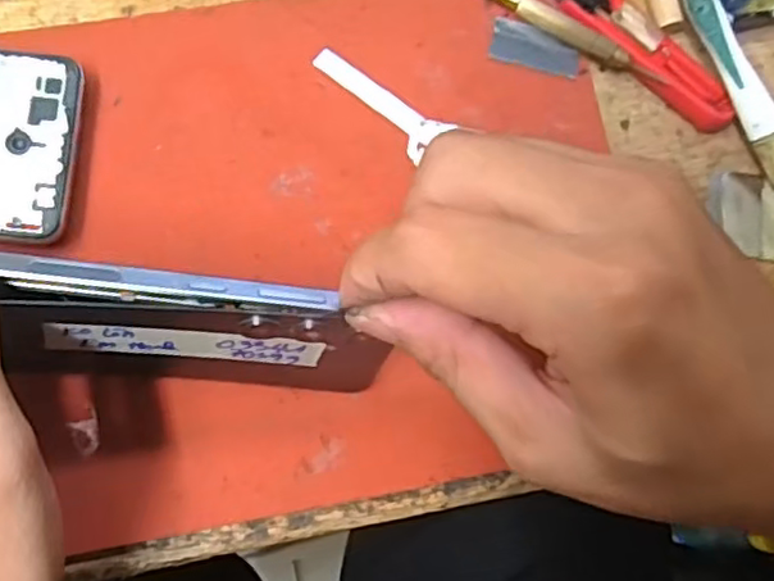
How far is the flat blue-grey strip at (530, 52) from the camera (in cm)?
31.9
